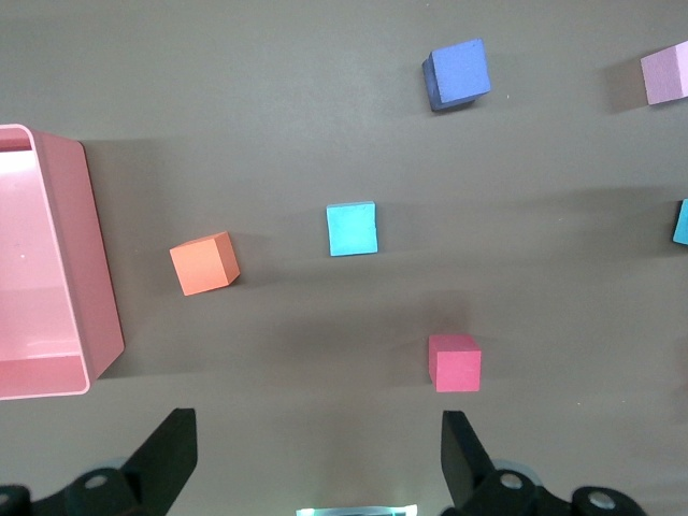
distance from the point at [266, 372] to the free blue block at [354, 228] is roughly 26.3 centimetres
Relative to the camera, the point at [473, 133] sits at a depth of 54.4 centimetres.
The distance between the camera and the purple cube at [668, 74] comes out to 49.8 centimetres.
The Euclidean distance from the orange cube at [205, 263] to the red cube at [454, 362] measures 34.5 centimetres.
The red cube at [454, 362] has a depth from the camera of 54.9 centimetres.
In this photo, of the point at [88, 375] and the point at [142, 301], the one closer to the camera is the point at [88, 375].
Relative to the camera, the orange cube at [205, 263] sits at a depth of 51.9 centimetres.
